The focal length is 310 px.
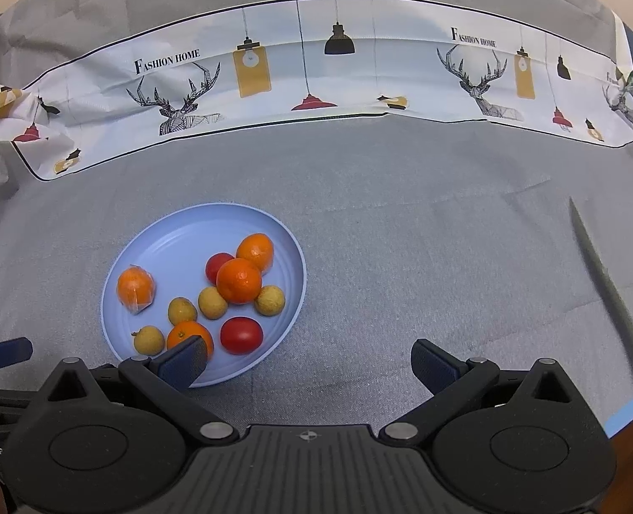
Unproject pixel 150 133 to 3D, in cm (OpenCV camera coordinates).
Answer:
(-29.6, -22.4, 47.8)

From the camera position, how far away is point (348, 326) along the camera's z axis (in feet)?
0.860

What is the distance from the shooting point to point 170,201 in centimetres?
36.8

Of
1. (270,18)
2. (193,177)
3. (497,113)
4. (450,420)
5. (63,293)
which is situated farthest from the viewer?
(497,113)

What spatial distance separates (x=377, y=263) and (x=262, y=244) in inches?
4.38

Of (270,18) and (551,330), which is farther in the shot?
(270,18)

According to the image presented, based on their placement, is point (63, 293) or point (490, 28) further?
point (490, 28)

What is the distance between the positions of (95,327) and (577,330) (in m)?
0.498

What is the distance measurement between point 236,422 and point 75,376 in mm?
169

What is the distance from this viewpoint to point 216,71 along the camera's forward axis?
49.6 cm

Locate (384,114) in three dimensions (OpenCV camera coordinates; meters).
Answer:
(0.114, -0.239, 0.481)

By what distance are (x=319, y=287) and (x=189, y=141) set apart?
0.338 m

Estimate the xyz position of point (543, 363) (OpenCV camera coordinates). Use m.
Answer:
(0.071, 0.033, 0.075)

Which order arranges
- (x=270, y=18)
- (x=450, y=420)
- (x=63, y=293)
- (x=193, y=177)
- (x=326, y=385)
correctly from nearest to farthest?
(x=450, y=420) < (x=326, y=385) < (x=63, y=293) < (x=193, y=177) < (x=270, y=18)

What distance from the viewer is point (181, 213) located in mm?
319

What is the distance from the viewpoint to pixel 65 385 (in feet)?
0.209

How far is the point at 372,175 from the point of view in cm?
38.7

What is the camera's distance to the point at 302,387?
22.9 cm

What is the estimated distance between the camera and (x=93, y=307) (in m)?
0.271

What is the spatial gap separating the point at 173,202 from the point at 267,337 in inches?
9.05

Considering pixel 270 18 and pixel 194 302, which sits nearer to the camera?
pixel 194 302

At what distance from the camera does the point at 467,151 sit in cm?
42.9

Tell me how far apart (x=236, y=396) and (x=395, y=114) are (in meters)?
0.479
